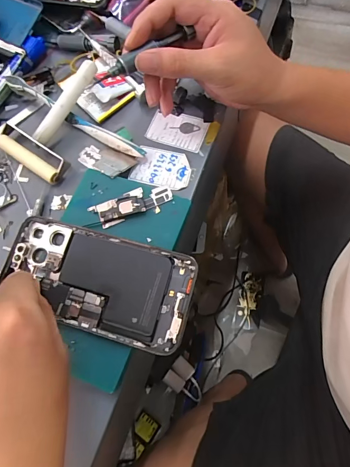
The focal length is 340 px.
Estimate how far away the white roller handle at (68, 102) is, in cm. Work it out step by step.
Edges: (93, 61), (37, 142)
Actual size ≈ 10.0 cm
Size in the image = √((93 - 37)² + (142 - 61)²) = 98 px
Distance from the camera = focal length × actual size / size in the image = 340 × 10.0 / 98 = 34.7 cm
